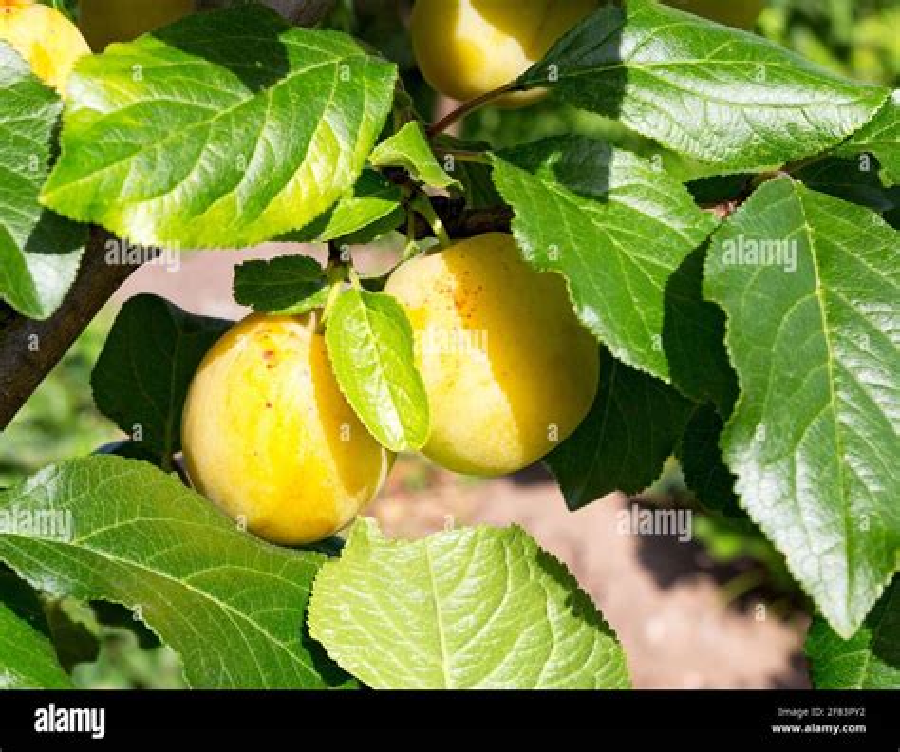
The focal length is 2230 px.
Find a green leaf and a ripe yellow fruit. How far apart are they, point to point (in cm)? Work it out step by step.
Green leaf: pixel (217, 131), depth ≈ 40.0 cm
Ripe yellow fruit: pixel (496, 356), depth ≈ 44.1 cm
Gap in the image plane ≈ 6.5 cm
Depth gap = 44.1 - 40.0 = 4.1 cm
Straight-line distance = √(gap in the image plane² + depth gap²) = √(6.5² + 4.1²) = 7.7 cm
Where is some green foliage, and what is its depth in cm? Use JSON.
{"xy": [462, 616], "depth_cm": 43.7}
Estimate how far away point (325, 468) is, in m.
0.452
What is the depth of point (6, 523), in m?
0.446
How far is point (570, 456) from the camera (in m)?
0.500
